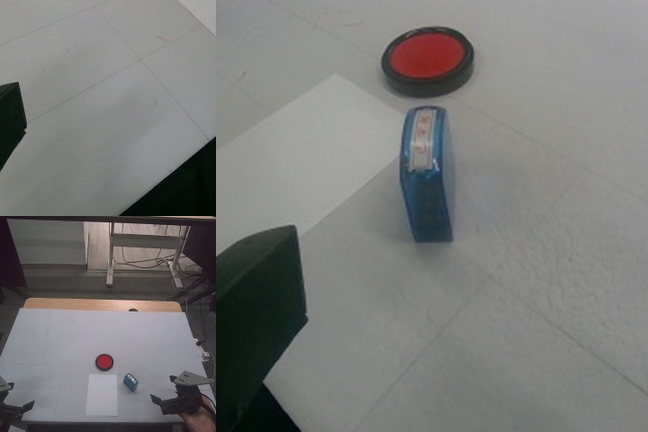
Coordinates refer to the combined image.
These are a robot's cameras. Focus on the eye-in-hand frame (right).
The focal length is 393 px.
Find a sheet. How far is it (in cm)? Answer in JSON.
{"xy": [286, 170], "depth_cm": 25.3}
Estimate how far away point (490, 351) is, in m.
0.181
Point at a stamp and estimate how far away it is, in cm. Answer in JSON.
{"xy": [427, 171], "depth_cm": 17.1}
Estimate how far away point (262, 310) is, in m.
0.074
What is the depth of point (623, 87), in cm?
27.2
